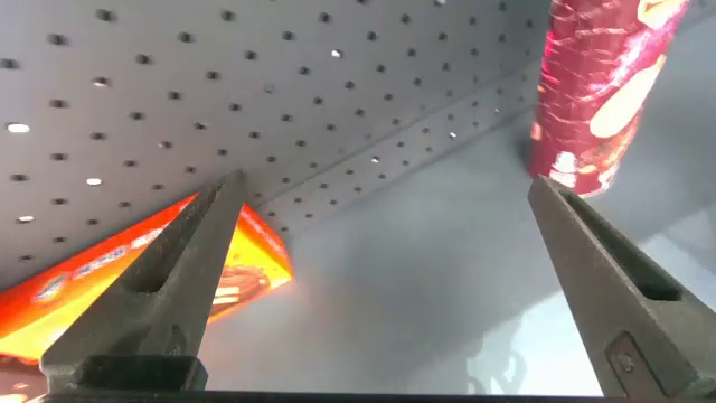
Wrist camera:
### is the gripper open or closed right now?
It's open, with a wide gap between the fingers.

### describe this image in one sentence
A wrist-camera view past two dark gripper fingers of a grey metal surface with a perforated panel behind it, an orange and yellow package at left and a shiny red cylindrical item at upper right.

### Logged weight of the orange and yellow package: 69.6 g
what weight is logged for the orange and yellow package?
The logged weight is 69.6 g.

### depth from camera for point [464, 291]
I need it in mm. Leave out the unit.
274

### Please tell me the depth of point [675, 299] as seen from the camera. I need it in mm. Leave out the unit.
79

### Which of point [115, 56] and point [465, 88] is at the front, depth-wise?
point [115, 56]

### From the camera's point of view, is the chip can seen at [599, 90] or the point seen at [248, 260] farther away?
point seen at [248, 260]

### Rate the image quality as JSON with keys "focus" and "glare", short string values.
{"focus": "somewhat soft", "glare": "bright reflection at lower right"}

